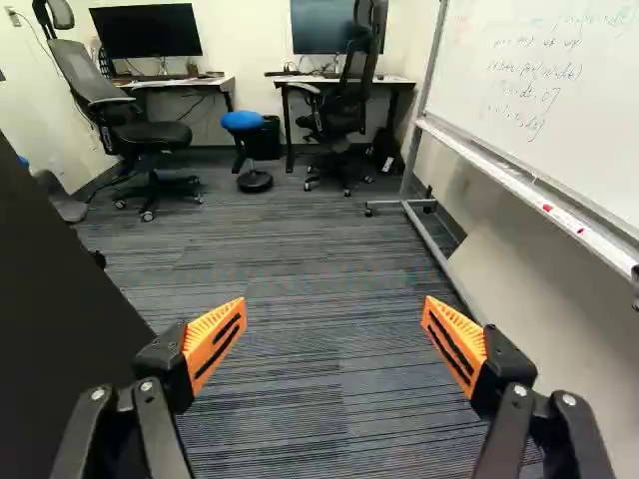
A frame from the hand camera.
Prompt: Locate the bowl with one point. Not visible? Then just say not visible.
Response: not visible

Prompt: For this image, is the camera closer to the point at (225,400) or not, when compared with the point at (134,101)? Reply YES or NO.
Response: YES.

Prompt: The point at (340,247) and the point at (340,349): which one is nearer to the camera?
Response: The point at (340,349).

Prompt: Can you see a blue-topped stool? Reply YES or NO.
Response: YES.

